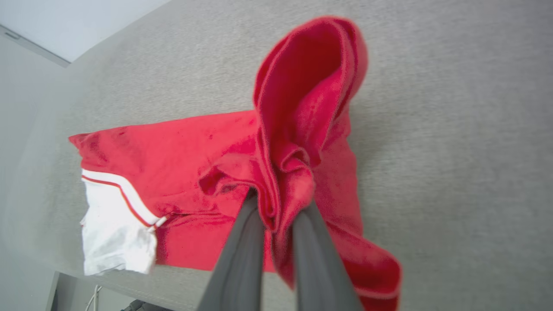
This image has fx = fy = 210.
I'd like the distance from the camera to the spot at pixel (425, 285). (Unit: cm) Just the number. -> 13.2
What's the distance to the spot at pixel (373, 177) from the camera position? (Unit: cm) Just the number. -> 15.5
What's the range from the camera to the spot at pixel (447, 201)? (Unit: cm) Just the number. -> 13.6
Is the spot at pixel (481, 16) farther from the camera than the spot at pixel (171, 290), or is it the other way around? -> spot at pixel (171, 290)
i need the depth for the spot at pixel (446, 144)
(Unit: cm) Just the number. -> 14.3
What's the length of the vector from the spot at pixel (481, 16) to the spot at pixel (425, 285)? (Unit: cm) Just the number. -> 20.5
Judge whether the spot at pixel (225, 34) lies more than 40 cm away from the camera. (yes/no) -> No.
